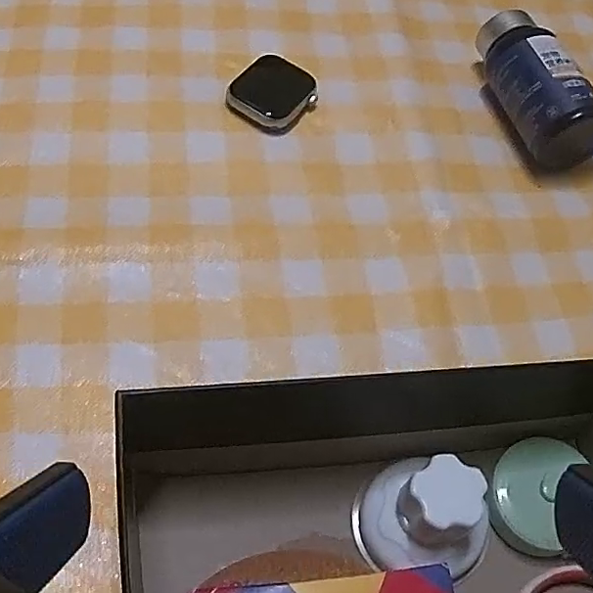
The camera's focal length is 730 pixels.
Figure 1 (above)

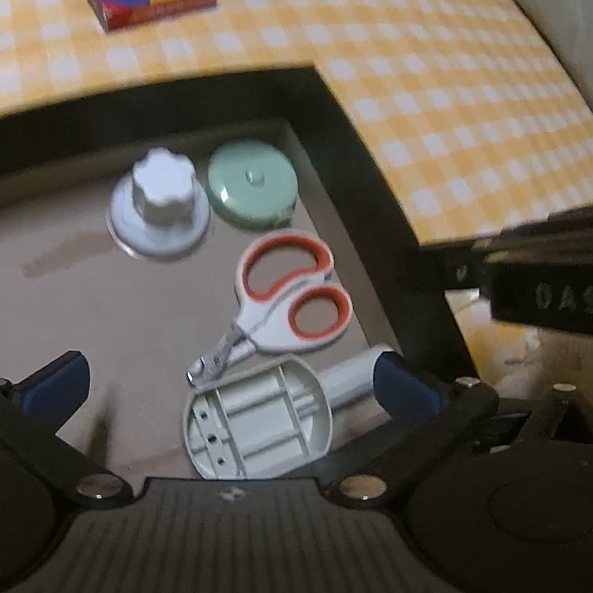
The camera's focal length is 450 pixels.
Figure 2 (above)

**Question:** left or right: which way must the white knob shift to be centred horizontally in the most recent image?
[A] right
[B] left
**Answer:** [A] right

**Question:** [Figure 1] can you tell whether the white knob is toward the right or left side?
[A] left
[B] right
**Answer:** [B] right

